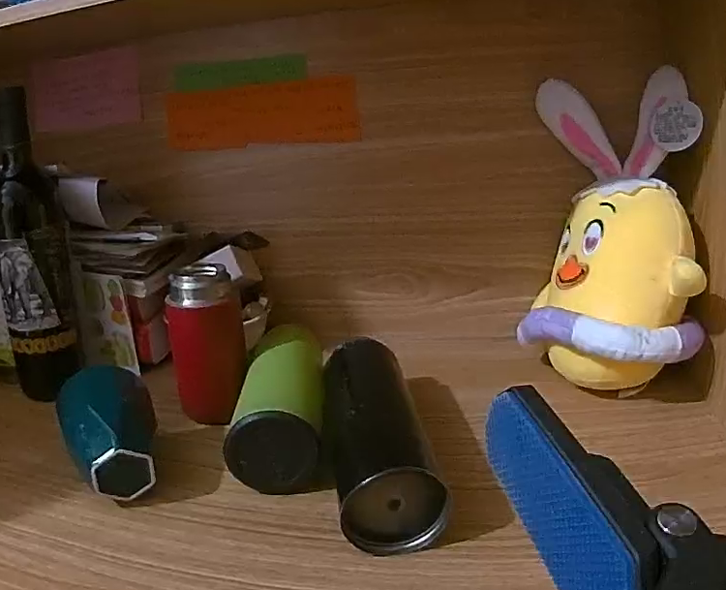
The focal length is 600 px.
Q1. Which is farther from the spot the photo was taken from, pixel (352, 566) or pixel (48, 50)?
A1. Pixel (48, 50) lies farther out.

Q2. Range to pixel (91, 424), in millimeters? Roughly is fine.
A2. Looks like 373 mm.

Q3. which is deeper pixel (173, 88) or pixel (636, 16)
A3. That's pixel (173, 88).

